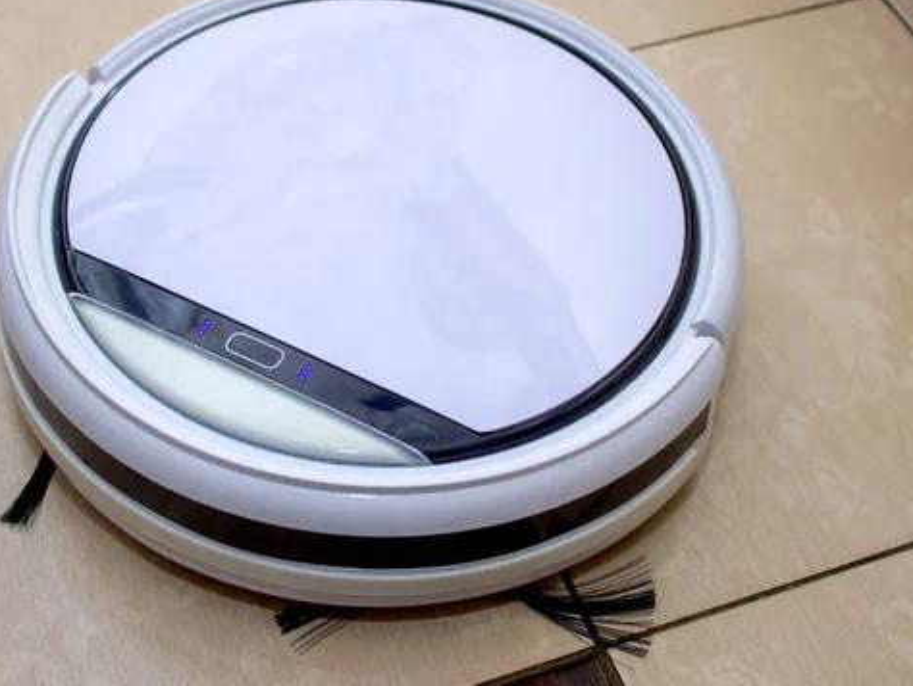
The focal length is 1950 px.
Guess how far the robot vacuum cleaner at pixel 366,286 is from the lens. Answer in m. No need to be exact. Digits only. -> 0.79
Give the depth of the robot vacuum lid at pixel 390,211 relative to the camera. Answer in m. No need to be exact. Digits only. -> 0.81
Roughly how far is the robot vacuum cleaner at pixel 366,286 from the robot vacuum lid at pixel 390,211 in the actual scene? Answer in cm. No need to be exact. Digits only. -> 4
